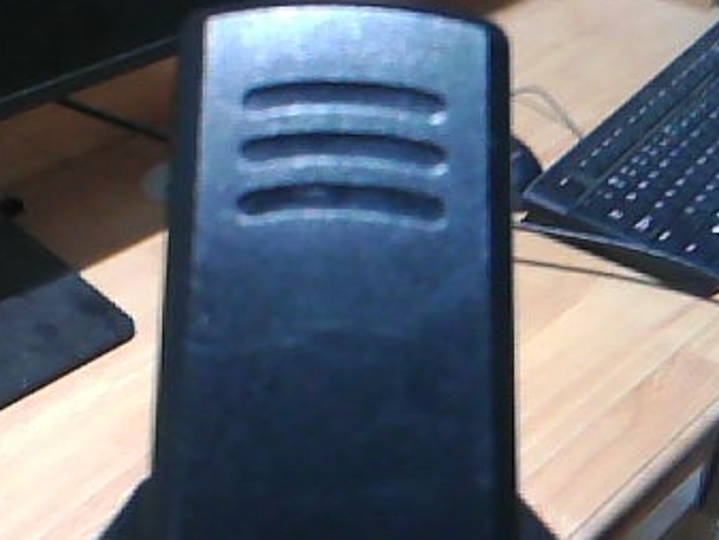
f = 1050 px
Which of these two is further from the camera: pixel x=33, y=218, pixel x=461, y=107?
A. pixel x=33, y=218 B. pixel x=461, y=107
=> A. pixel x=33, y=218
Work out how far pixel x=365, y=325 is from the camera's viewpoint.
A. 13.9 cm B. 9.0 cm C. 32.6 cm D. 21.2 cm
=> B. 9.0 cm
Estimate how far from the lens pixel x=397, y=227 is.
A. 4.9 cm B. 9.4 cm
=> B. 9.4 cm
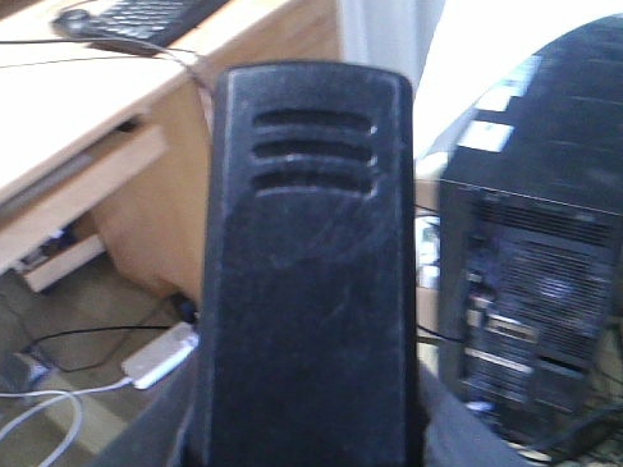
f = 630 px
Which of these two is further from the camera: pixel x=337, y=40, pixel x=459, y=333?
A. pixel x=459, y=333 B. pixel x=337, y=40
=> B. pixel x=337, y=40
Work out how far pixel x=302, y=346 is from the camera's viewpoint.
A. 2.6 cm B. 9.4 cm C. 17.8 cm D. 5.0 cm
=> B. 9.4 cm
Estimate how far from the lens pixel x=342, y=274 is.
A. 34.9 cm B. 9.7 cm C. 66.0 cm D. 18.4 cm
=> B. 9.7 cm
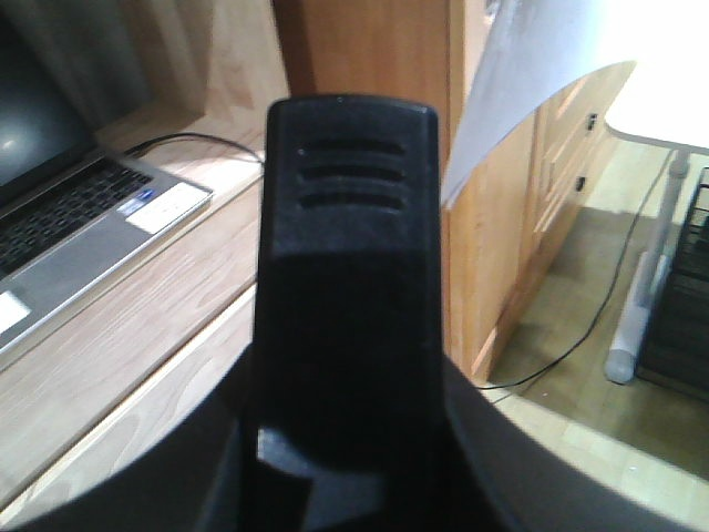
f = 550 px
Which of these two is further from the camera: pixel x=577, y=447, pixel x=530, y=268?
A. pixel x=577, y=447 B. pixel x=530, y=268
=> B. pixel x=530, y=268
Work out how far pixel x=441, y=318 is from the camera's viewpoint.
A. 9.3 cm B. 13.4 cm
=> A. 9.3 cm
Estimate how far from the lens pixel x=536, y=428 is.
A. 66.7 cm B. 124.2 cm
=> B. 124.2 cm
